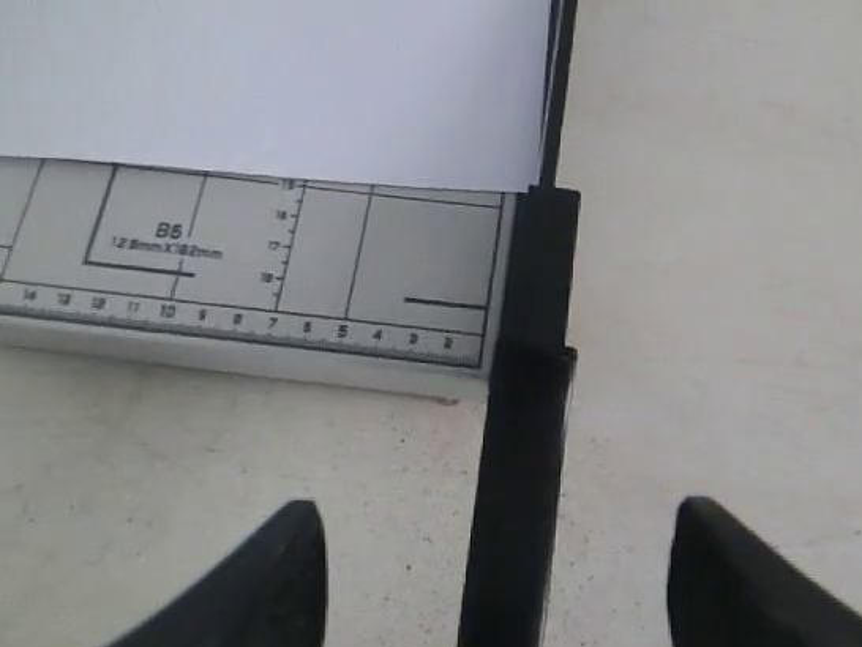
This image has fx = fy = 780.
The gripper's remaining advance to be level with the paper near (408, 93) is 0.16 m.
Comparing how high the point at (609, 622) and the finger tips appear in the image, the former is lower.
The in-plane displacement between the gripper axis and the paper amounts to 0.03 m left and 0.06 m up.
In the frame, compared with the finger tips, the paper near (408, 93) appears higher.
